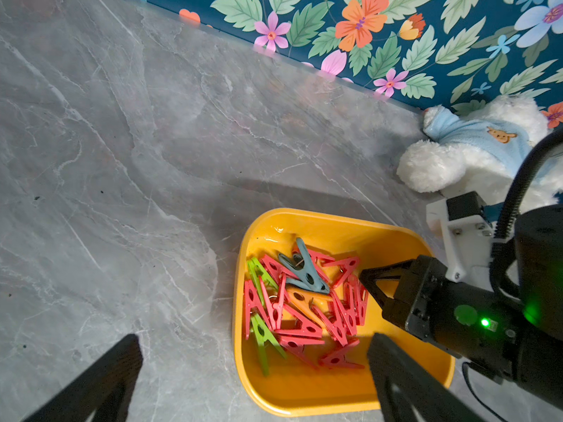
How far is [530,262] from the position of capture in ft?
0.445

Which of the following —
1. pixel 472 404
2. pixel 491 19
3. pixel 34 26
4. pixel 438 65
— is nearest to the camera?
pixel 34 26

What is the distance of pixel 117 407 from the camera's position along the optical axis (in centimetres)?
7.2

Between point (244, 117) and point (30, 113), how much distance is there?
0.240 meters

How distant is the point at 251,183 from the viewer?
12.11 inches

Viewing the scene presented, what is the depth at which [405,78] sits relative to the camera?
45.4cm

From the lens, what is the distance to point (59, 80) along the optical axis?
0.816ft

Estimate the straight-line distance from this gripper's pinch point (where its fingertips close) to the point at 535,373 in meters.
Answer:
0.171

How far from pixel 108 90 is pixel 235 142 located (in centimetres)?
16.1

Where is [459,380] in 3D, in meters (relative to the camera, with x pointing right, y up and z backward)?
(0.244, -0.220, -0.351)

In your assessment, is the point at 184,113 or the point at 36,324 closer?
the point at 36,324

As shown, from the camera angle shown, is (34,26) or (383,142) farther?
(383,142)

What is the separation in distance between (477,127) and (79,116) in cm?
57.4

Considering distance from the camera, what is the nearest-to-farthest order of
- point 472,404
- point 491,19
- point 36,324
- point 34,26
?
point 36,324 → point 34,26 → point 472,404 → point 491,19

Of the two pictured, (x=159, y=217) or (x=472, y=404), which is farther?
(x=472, y=404)

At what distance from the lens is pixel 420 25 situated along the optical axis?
0.381 metres

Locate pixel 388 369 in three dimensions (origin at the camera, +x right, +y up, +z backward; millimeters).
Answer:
(39, -55, -91)

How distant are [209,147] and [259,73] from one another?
15.3 cm

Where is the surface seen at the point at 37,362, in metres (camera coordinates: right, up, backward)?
(-0.205, -0.120, -0.179)

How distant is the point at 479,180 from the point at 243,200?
336mm

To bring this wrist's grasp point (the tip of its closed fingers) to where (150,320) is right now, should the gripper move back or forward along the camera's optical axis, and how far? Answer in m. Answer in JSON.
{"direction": "forward", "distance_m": 0.125}

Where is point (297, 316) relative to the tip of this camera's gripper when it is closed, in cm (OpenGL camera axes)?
(2.5, -6.0, -17.4)

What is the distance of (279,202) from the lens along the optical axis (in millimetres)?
317

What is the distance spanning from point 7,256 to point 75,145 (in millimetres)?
117

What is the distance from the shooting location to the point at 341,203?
1.176 ft

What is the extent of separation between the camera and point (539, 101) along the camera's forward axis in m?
0.517

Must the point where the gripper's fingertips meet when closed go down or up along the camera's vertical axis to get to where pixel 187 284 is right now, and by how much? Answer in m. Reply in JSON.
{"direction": "down", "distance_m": 0.022}
